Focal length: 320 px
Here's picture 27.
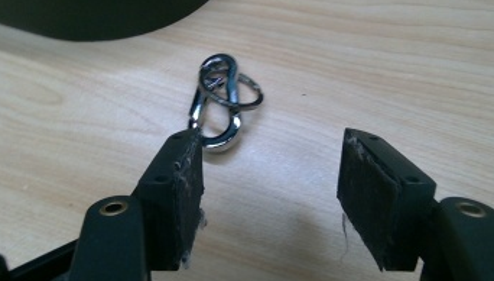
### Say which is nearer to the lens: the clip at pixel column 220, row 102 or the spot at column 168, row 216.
spot at column 168, row 216

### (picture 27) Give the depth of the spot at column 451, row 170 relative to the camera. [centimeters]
13.5

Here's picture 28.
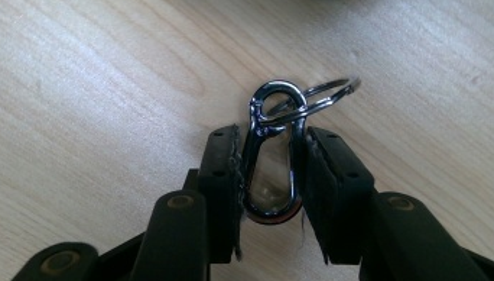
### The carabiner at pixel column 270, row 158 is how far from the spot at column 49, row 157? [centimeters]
7.8

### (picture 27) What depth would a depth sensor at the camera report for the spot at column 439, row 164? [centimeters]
13.6

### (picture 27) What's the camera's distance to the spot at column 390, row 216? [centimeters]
7.2

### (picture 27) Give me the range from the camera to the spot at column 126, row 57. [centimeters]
15.6

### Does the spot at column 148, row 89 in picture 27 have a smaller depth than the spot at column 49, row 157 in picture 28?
no

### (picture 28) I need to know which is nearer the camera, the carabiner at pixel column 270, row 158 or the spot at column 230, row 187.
spot at column 230, row 187

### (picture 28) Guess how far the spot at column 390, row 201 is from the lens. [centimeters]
6.9

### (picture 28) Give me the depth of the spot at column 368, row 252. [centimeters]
7.1

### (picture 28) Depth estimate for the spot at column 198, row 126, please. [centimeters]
10.7

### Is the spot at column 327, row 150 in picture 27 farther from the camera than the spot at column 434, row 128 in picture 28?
yes

